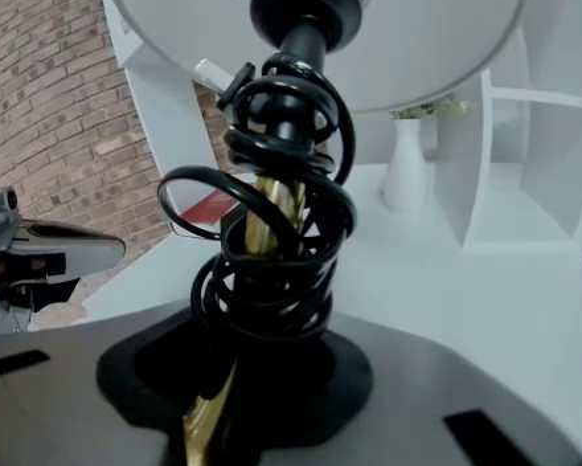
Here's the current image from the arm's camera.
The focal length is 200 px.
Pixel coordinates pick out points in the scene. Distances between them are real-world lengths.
point-to-point distance the spot at pixel (x=188, y=236)–the spot at pixel (x=184, y=158):
25.0 centimeters
the spot at pixel (x=381, y=192) distance from the spot at pixel (x=372, y=313):
35.6 centimeters
depth reading for the spot at pixel (x=388, y=197):
46.2 centimeters
